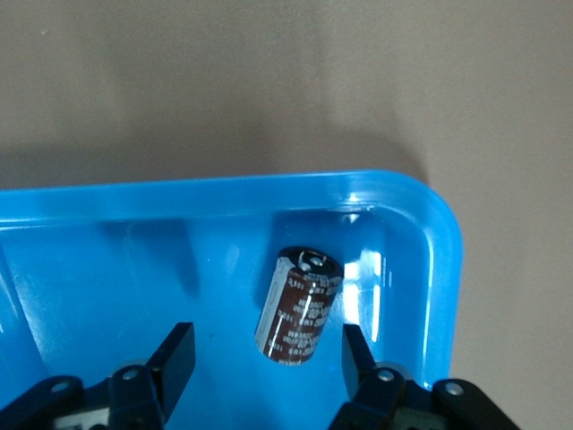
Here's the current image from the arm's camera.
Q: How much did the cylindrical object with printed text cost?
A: Can't tell from the photo.
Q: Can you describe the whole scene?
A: A blue plastic tray sits on a plain greyish-beige surface, with a small dark brown cylinder with white printing lying inside it. Two black gripper fingers reach in from the bottom edge of the picture.
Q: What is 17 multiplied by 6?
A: 17 multiplied by 6 is 102.
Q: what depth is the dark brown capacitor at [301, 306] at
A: 0.145 metres, roughly.
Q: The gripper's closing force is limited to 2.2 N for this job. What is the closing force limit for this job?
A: The closing force limit is 2.2 N.
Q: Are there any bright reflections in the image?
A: Yes, there are bright glare spots on the shiny plastic to the right of the cylinder.
